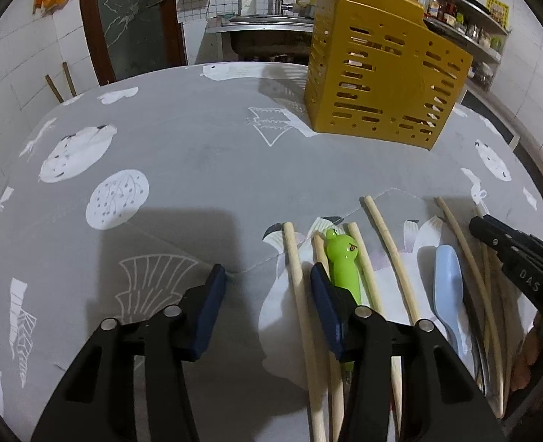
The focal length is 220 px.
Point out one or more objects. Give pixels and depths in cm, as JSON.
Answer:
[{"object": "green frog handle", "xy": [343, 263], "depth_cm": 11.8}]

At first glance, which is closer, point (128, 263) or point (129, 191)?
point (128, 263)

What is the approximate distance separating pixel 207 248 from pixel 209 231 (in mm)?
11

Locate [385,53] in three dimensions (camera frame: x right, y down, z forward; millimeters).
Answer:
(92, -132, 122)

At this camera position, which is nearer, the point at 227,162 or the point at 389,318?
the point at 389,318

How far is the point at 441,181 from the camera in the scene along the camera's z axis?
17.2 cm

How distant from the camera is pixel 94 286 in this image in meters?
0.105

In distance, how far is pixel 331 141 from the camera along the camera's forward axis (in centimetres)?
18.6

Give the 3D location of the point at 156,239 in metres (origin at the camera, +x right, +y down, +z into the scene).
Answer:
(-0.073, 0.012, 0.128)

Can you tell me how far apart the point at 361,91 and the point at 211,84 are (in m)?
0.183

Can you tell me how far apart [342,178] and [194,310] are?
0.137 meters

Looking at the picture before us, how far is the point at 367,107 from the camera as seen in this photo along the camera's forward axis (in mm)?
170

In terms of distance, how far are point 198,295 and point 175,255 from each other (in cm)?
4.7

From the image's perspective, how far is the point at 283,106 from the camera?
0.212 meters

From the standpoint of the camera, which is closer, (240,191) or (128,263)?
(128,263)

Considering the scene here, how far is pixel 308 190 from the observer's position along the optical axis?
6.07 inches

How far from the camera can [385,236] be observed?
0.438 feet

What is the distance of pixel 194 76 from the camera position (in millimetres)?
249
